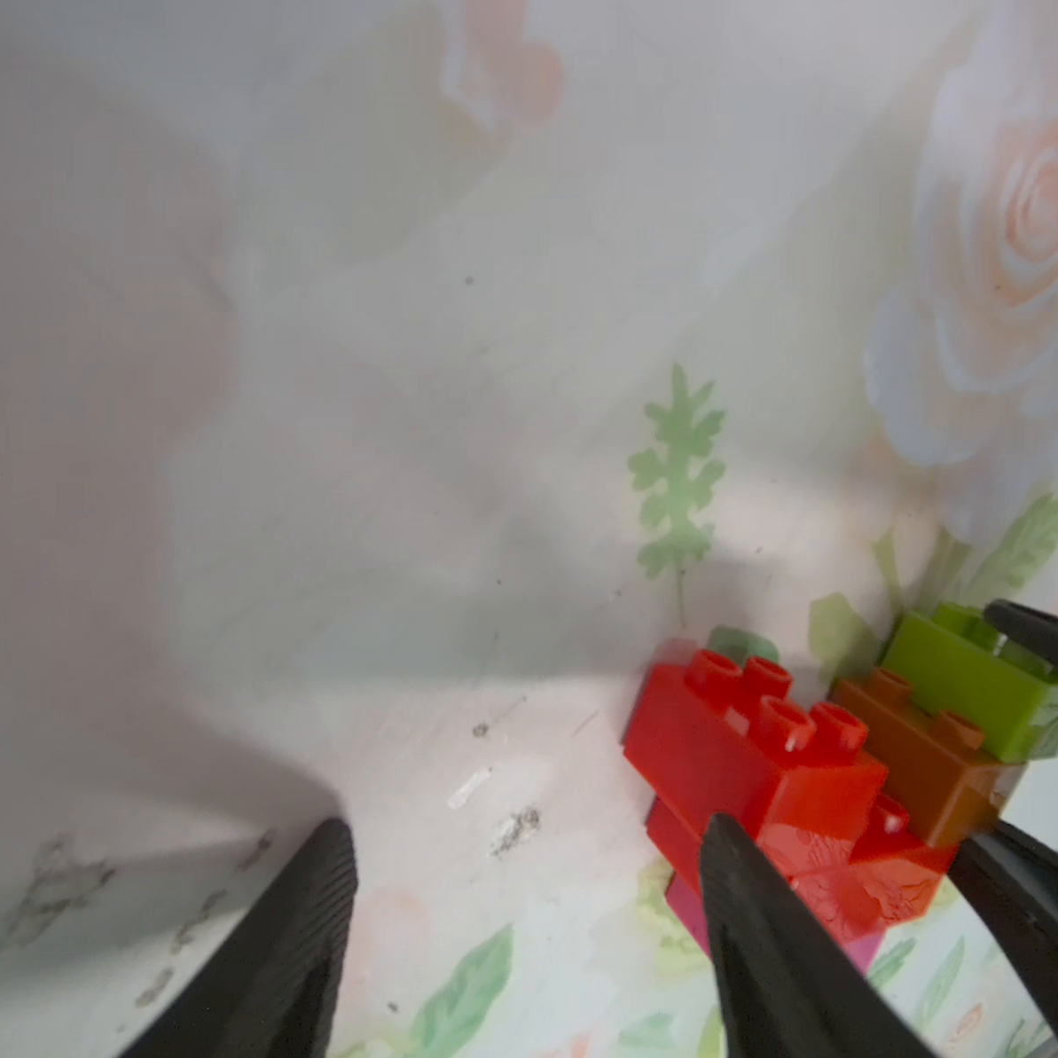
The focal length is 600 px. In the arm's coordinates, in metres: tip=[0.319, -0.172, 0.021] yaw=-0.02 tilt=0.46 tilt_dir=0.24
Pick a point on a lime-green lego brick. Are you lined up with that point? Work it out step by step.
Lime-green lego brick: pixel (973, 674)
Where the gripper would land: (495, 783)
Error right in the picture ≈ 0.116 m
Error up in the picture ≈ -0.003 m
Picture right, in the arm's axes = (cos(yaw), sin(yaw)) = (cos(-0.02), sin(-0.02)) = (1.000, -0.020)
Picture up, in the arm's axes = (-sin(yaw), cos(yaw)) = (0.020, 1.000)
Move = error right * picture right + error up * picture up = 0.116 * (1.000, -0.020) + (-0.003) * (0.020, 1.000) = (0.116, -0.005) m
New position = tip + move = (0.319, -0.172) + (0.116, -0.005) = (0.435, -0.177) m
Distance to move = sqrt(0.116^2 + (-0.005)^2) = 0.116 m
Lined up (within 0.02 m)? 0.116 >= 0.02, so no
